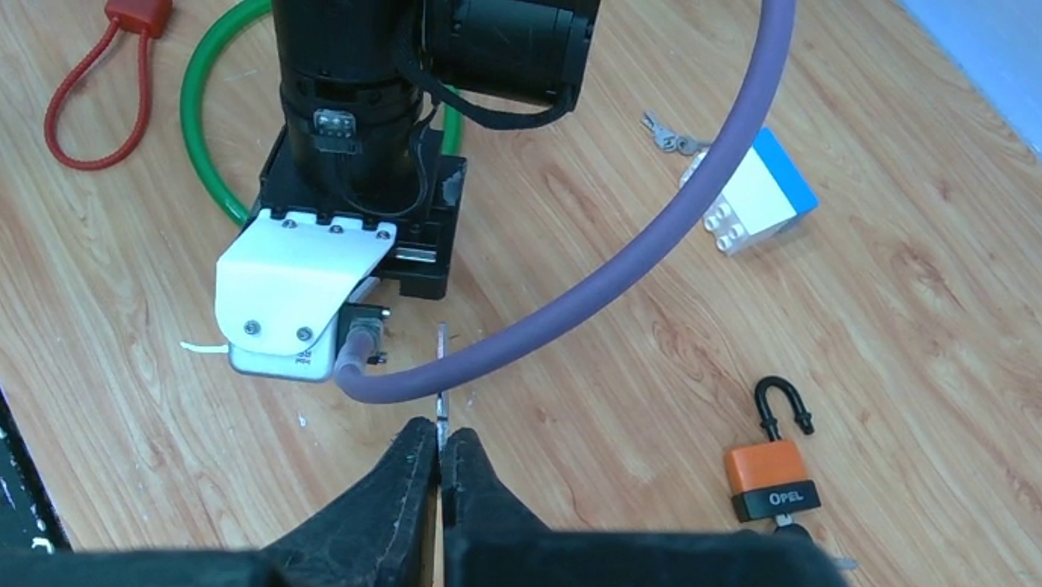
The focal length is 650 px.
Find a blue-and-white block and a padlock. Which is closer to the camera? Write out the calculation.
Blue-and-white block: at (765, 198), depth ≈ 41.6 cm
Padlock: at (775, 490), depth ≈ 36.9 cm
Depths: 36.9 < 41.6
Answer: padlock
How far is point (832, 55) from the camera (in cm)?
50.0
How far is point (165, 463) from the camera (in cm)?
36.2
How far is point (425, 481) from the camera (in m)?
0.108
